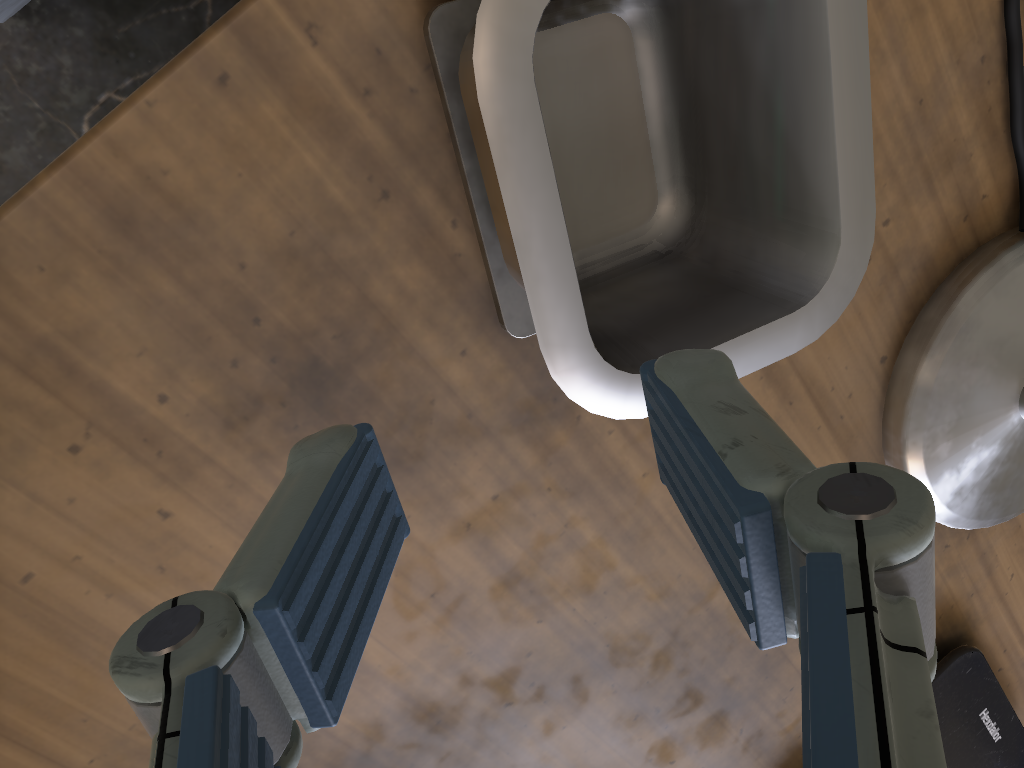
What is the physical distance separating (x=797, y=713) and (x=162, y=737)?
0.466 meters

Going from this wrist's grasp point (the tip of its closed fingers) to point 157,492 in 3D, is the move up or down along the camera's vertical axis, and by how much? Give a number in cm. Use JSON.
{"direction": "down", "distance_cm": 2.2}

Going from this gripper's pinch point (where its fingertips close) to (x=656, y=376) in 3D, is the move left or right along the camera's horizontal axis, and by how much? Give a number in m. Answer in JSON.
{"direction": "right", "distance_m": 0.021}

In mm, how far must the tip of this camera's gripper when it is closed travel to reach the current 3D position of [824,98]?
174

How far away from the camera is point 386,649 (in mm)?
345

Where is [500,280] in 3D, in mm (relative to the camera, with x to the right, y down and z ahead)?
(-4, -38, 302)

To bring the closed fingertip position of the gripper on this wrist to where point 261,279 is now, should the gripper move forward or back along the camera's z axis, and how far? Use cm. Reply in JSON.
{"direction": "forward", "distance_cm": 14.8}

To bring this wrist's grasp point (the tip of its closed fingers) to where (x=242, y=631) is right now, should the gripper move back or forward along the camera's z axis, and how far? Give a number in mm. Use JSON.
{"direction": "back", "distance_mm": 30}

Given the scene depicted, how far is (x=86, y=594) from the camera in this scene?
0.287 metres

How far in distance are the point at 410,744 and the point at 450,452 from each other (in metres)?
0.143

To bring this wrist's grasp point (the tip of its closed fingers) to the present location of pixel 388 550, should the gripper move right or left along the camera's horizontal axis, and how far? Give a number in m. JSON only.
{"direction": "left", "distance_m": 0.021}

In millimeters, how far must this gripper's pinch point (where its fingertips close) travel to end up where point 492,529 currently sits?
224

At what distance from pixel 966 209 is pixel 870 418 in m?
0.110

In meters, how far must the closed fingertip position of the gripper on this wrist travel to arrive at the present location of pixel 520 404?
0.204

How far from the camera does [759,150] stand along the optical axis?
0.271 metres

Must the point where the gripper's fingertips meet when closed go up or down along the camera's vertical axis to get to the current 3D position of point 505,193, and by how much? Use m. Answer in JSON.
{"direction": "up", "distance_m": 0.064}

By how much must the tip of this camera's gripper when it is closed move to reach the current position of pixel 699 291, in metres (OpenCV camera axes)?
(0.064, -0.047, 0.156)

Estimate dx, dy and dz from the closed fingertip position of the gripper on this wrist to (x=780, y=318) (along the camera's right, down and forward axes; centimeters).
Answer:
(8.3, -3.6, 13.0)

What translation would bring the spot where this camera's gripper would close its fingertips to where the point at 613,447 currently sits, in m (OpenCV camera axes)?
(0.043, 0.012, 0.230)

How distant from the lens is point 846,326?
386 millimetres
